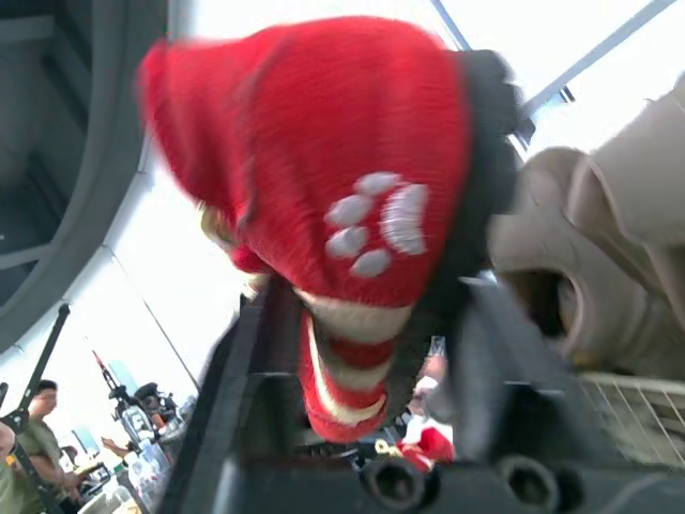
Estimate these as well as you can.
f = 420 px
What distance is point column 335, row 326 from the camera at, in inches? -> Approx. 3.0 inches
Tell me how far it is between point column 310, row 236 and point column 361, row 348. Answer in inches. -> Approx. 1.2 inches
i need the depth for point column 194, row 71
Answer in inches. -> Approx. 2.4 inches
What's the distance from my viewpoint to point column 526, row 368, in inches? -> Approx. 2.5 inches
